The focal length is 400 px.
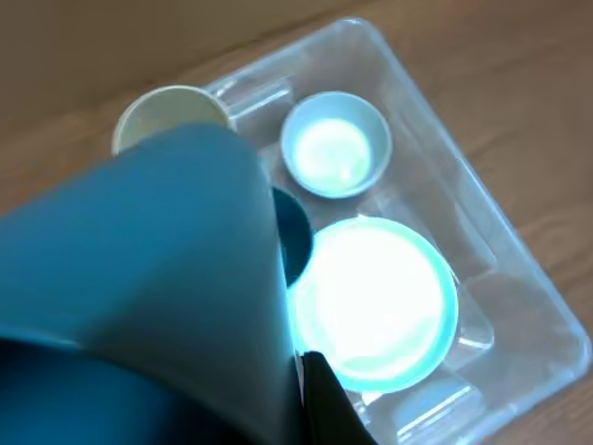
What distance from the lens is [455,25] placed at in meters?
0.558

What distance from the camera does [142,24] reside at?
446 millimetres

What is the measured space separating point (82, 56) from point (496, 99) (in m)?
0.516

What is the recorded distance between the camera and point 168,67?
1.738 feet

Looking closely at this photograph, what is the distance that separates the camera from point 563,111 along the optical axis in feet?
1.722

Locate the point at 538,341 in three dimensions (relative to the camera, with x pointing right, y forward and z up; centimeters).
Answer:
(24.3, 39.9, -12.0)

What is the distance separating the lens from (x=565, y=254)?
1.578 feet

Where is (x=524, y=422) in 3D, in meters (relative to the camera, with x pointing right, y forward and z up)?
(0.252, 0.438, -0.221)

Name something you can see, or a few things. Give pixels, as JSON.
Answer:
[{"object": "cup", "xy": [113, 272]}]

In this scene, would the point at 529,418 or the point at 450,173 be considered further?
the point at 529,418

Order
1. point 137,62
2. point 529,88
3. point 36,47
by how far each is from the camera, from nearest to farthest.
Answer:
point 36,47 < point 137,62 < point 529,88

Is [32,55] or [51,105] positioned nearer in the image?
[32,55]

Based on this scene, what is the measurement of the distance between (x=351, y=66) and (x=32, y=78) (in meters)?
0.362

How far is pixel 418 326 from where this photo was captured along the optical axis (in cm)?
44.3

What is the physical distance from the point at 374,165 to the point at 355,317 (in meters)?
0.174

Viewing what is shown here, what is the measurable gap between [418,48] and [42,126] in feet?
1.697

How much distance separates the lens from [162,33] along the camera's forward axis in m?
0.471

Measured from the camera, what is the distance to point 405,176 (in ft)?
1.629
